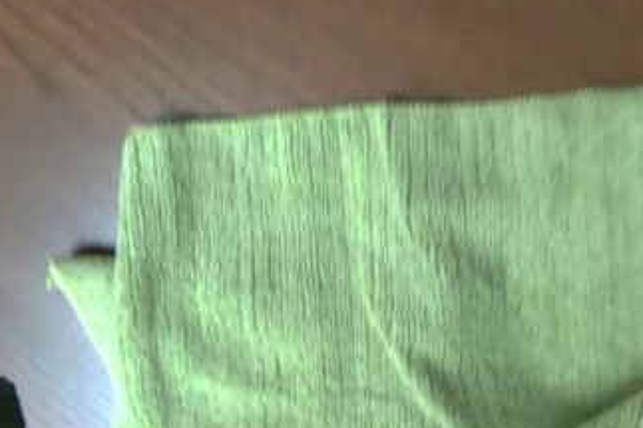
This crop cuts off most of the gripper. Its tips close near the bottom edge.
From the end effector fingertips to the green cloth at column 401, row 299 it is 8 inches.
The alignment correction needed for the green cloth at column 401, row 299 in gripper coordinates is 1 inch right and 4 inches down.
